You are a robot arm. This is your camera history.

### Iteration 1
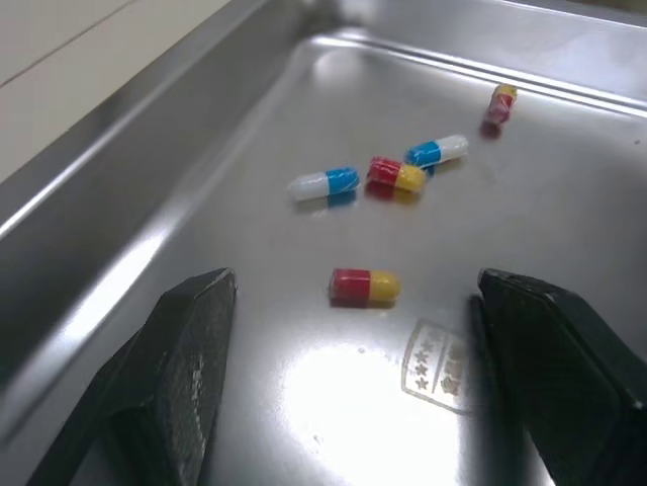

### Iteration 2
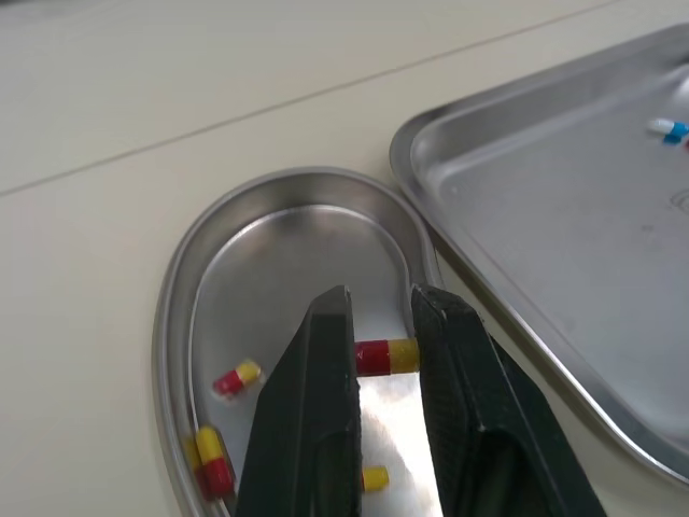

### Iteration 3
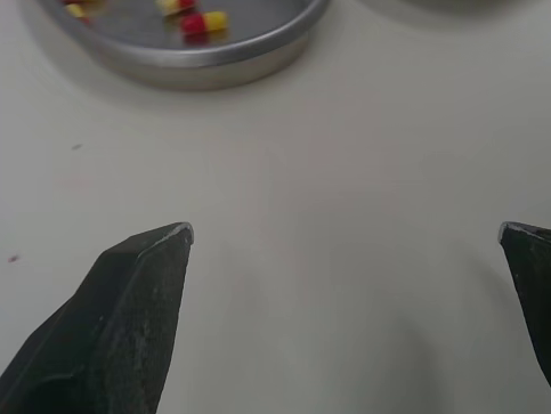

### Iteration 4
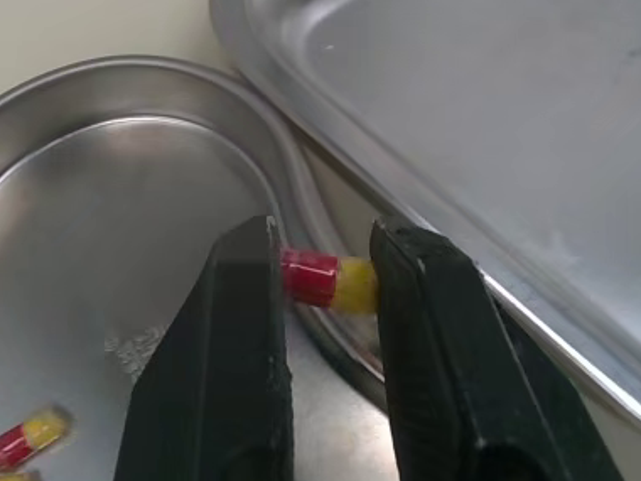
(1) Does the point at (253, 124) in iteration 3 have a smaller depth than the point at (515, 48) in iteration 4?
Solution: Yes.
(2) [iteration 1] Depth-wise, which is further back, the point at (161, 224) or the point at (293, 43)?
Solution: The point at (293, 43).
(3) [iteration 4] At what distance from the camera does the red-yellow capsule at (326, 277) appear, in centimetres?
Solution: 9.5cm.
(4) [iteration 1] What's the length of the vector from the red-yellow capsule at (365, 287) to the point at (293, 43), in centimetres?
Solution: 12.4cm.
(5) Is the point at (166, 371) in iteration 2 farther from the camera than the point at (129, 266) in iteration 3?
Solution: Yes.
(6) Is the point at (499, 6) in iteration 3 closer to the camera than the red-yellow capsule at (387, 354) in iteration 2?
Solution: No.
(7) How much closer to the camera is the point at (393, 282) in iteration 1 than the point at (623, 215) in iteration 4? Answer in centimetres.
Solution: 8.5cm.
